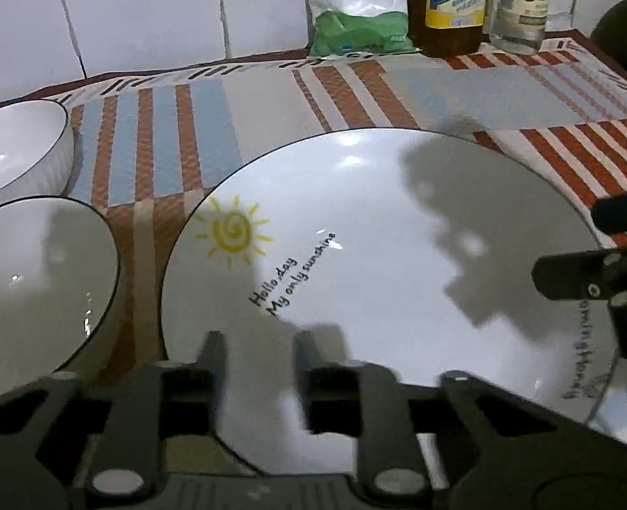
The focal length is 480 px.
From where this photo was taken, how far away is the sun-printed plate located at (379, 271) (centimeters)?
24.1 cm
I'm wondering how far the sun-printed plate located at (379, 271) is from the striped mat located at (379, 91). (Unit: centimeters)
21.6 cm
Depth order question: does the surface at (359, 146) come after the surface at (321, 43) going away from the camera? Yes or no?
no
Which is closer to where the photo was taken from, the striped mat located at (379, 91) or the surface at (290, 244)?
the surface at (290, 244)
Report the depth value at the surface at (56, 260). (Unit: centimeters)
22.7 cm
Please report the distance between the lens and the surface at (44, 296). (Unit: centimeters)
22.5 cm
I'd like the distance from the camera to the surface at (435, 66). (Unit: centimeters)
43.0 cm
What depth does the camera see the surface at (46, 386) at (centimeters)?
8.4 cm
